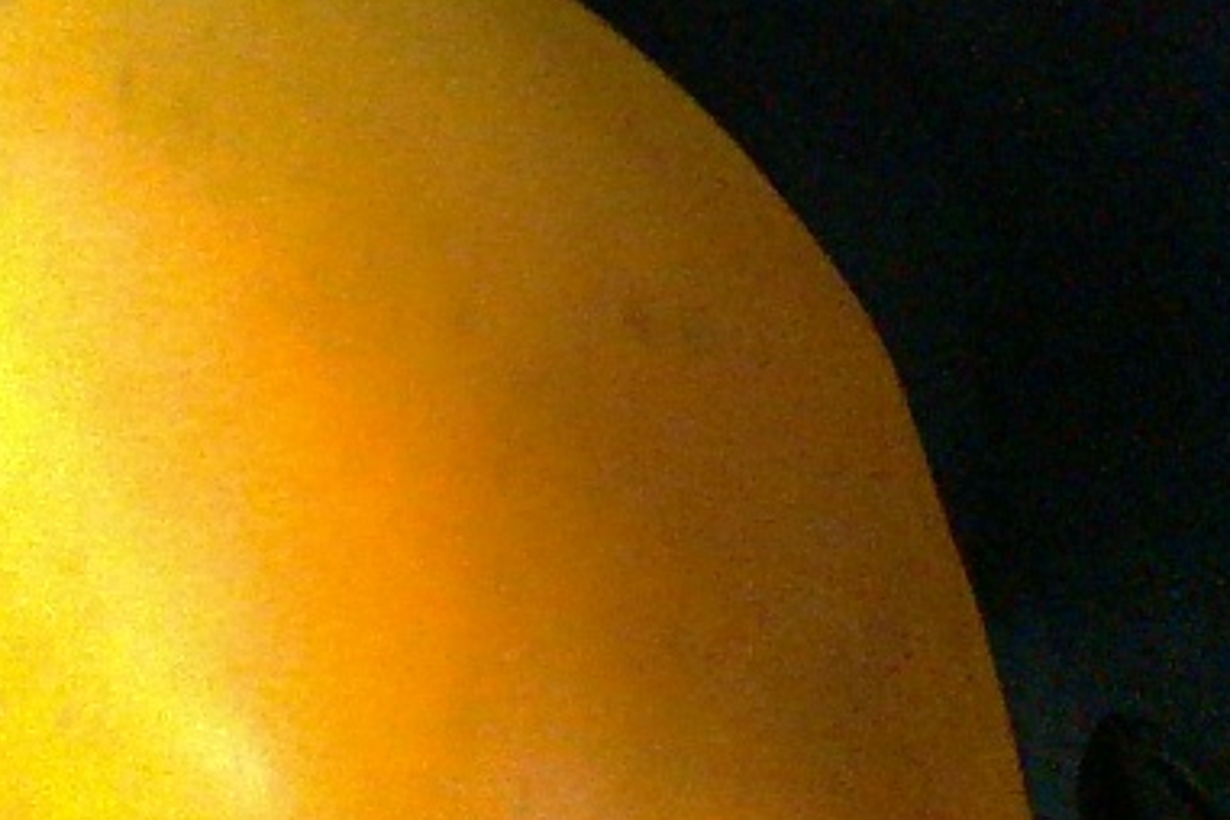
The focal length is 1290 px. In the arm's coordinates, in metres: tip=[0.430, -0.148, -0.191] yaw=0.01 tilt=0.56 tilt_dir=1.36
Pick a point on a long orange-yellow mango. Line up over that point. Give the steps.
Long orange-yellow mango: at (385, 573)
Going straight down, the gripper lands at: (547, 749)
Gap right in the picture ≈ -0.017 m
Gap up in the picture ≈ 0.016 m
Picture right, in the arm's axes = (cos(yaw), sin(yaw)) = (cos(0.01), sin(0.01)) = (1.000, 0.010)
Picture up, in the arm's axes = (-sin(yaw), cos(yaw)) = (-0.010, 1.000)
Move = gap right · picture right + gap up · picture up = -0.017 · (1.000, 0.010) + 0.016 · (-0.010, 1.000) = (-0.017, 0.016) m
Target = tip + move = (0.430, -0.148) + (-0.017, 0.016) = (0.413, -0.132) m
Length of the move = √((-0.017)² + 0.016²) = 0.023 m
Lined up to begin with (within 0.02 m)? 0.023 ≥ 0.02, so no
